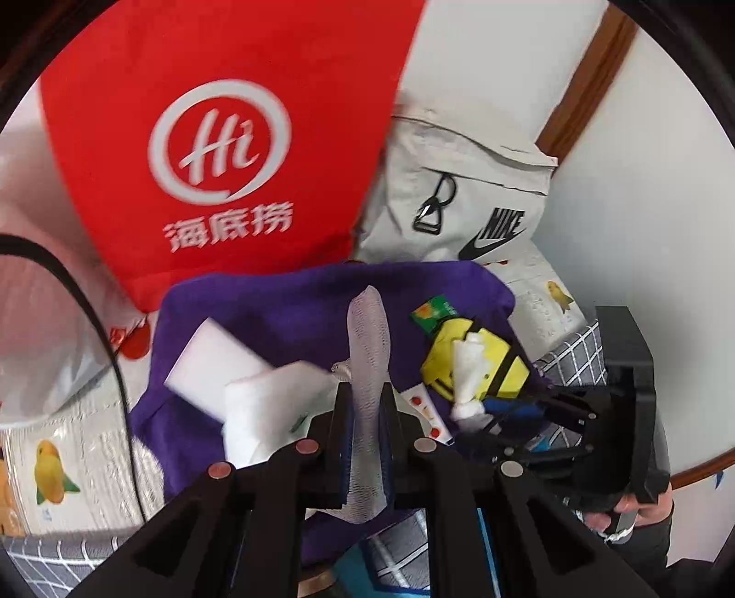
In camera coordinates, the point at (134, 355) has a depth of 19.6cm.
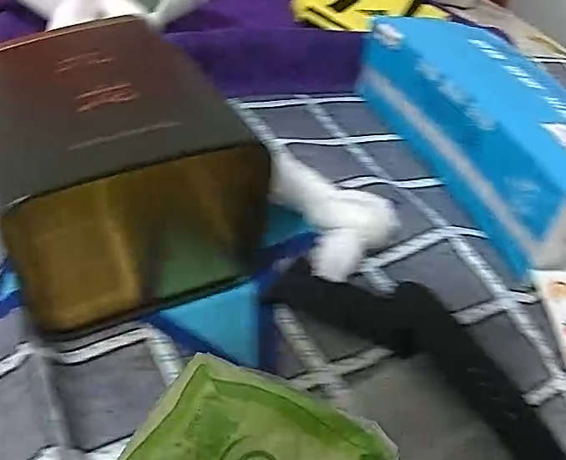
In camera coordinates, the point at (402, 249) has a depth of 20.7cm.
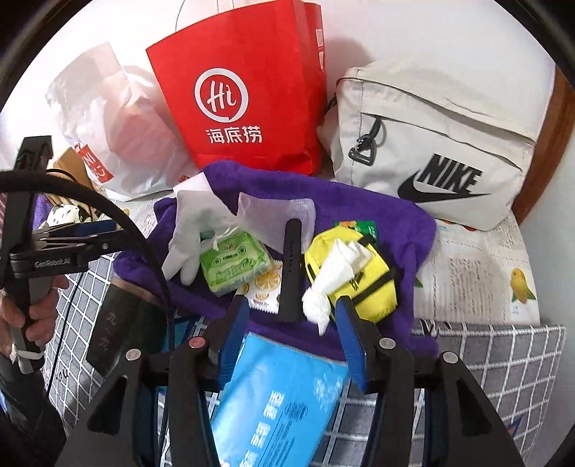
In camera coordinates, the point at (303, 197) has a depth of 30.7cm.
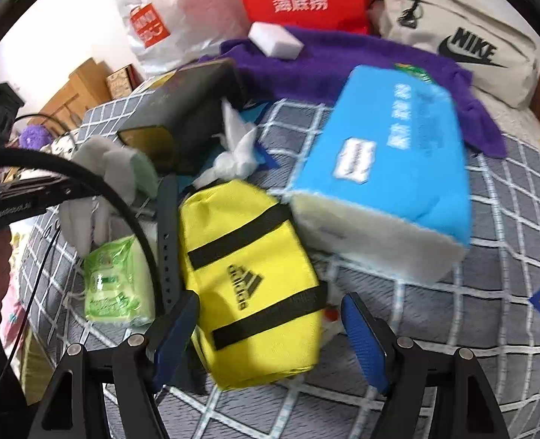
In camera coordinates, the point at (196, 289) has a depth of 11.6cm.
